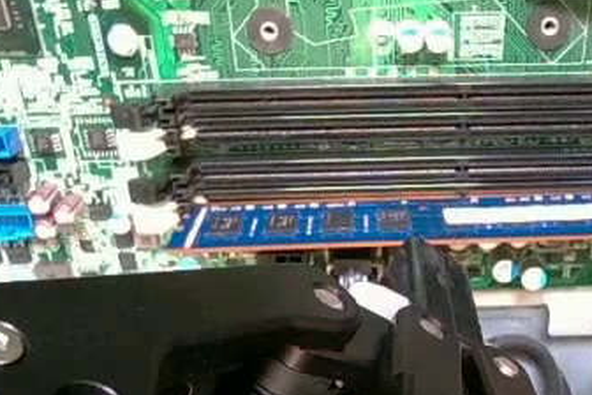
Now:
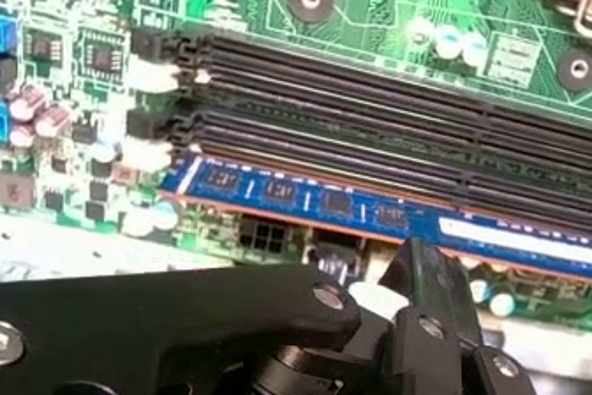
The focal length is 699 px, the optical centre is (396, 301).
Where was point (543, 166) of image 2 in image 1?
[539, 132]
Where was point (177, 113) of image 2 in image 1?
[173, 172]
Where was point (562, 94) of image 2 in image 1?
[540, 55]
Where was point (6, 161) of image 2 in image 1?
[41, 254]
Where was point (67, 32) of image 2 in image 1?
[62, 123]
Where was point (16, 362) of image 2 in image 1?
on the gripper
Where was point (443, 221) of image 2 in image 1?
[447, 212]
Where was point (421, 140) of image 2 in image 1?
[411, 137]
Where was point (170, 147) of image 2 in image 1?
[174, 205]
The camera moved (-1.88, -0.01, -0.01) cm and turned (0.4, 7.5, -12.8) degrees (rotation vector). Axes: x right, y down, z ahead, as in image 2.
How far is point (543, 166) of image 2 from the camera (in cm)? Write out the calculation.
Same point in image 1: (539, 132)
Lens distortion: small
Corrected for the turn = (539, 132) rotated by (-0.4, -7.5, 12.8) degrees = (479, 166)
Disparity in x = 479 - 543 = -64 px
Pixels from centre = 479 - 396 = 83 px
Depth = (focal length × move right - pixels from centre × move ahead) / disparity = (699 × (-1.88) - 83 × (-0.01)) / (-64) = (-1314.12 - (-0.83)) / (-64) = -1313.29 / (-64) = 20.5 cm
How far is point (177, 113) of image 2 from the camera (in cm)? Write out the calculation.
Same point in image 1: (173, 172)
Lens distortion: small
Corrected for the turn = (173, 172) rotated by (-0.4, -7.5, 12.8) degrees = (105, 112)
Disparity in x = 105 - 177 = -72 px
Pixels from centre = 105 - 396 = -291 px
Depth = (focal length × move right - pixels from centre × move ahead) / disparity = (699 × (-1.88) - (-291) × (-0.01)) / (-72) = (-1314.12 - 2.91) / (-72) = -1317.03 / (-72) = 18.3 cm
